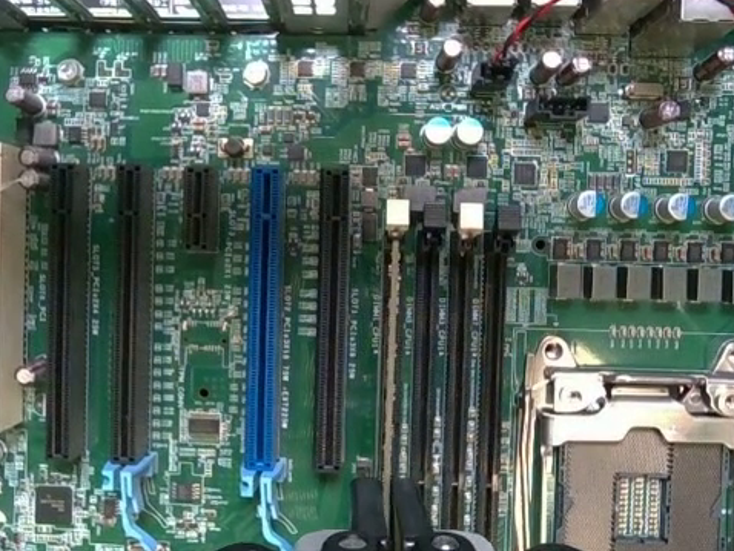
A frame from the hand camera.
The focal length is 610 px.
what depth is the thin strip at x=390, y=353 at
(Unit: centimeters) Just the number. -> 18
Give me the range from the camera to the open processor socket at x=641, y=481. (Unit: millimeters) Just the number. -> 188
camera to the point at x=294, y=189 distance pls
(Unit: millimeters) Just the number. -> 186
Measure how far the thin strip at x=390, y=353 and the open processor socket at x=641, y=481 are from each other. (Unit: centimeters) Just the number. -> 9
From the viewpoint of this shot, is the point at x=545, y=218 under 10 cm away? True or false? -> False.
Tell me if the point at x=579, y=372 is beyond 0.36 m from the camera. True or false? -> False.
